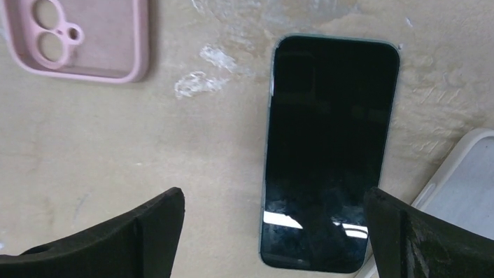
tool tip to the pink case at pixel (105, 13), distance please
approx. 13.9 cm
